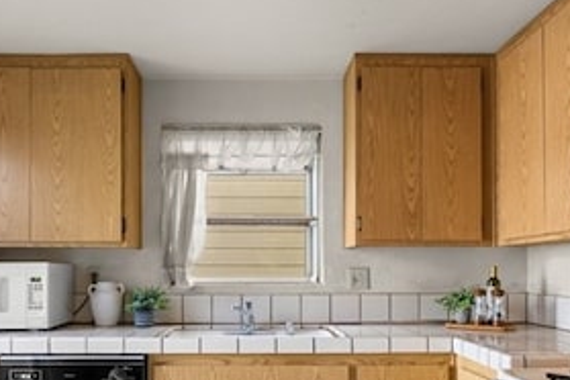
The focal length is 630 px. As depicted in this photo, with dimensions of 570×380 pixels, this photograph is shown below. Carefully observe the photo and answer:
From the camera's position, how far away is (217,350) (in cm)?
255

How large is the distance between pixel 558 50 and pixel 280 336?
5.07 ft

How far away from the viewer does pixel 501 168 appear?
293cm

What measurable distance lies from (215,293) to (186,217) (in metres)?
0.43

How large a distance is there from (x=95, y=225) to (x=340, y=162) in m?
1.30

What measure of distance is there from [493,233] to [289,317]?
109 cm

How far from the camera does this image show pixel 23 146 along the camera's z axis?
2.93 meters

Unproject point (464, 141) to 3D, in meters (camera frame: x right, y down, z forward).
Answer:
(0.84, -0.21, 3.02)

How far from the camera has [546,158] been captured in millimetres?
2463

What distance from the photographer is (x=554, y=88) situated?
8.00 ft

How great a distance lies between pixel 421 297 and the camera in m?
3.27

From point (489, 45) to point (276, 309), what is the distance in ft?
5.32

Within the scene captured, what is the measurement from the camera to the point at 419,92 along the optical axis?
3.02 m

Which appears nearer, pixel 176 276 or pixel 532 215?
pixel 532 215

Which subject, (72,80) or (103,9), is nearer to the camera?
(103,9)

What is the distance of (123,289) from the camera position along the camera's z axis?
3.18 meters

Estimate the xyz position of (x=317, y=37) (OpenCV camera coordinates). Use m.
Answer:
(0.14, -0.65, 2.82)

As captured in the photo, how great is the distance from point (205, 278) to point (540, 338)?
1650mm

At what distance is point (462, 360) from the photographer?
2.46 meters

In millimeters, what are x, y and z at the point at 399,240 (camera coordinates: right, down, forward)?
(535, 247, 2957)

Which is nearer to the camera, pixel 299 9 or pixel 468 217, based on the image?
pixel 299 9
